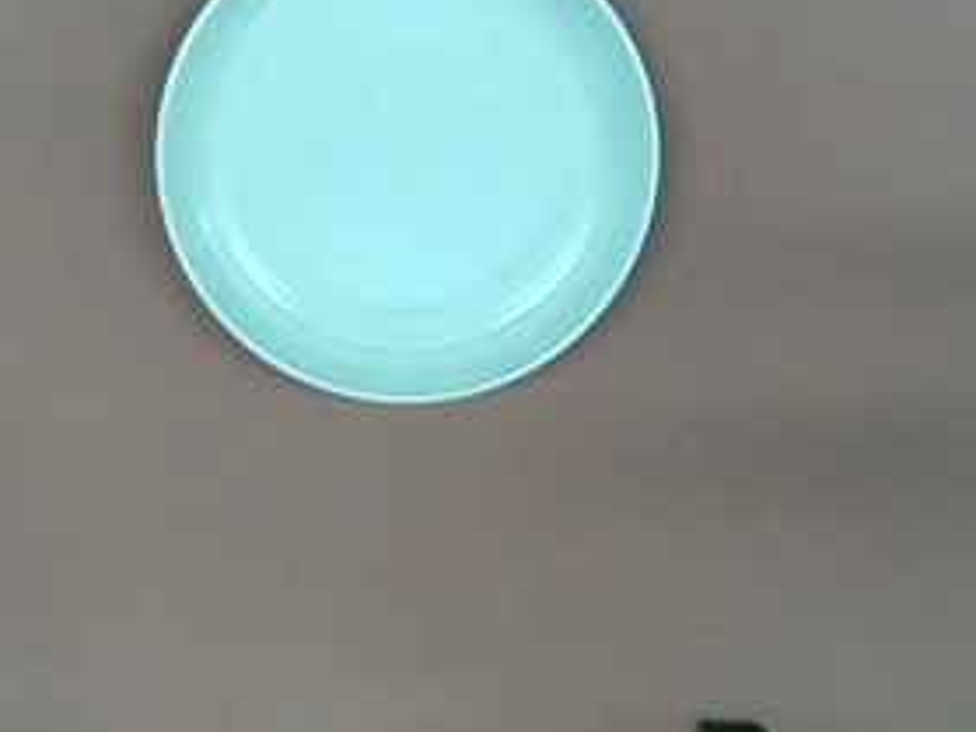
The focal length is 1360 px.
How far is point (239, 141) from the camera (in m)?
0.55
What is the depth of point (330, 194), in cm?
55.9
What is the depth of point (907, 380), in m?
0.58
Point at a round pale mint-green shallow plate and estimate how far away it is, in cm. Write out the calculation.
Location: (407, 131)
Opposite edges: (159, 154), (659, 154)
Size in pixels = 659 − 159 = 500 px
Physical size ≈ 19.7 cm
Depth = focal length × physical size / size in pixels = 1360 × 19.7 / 500 = 53.6 cm
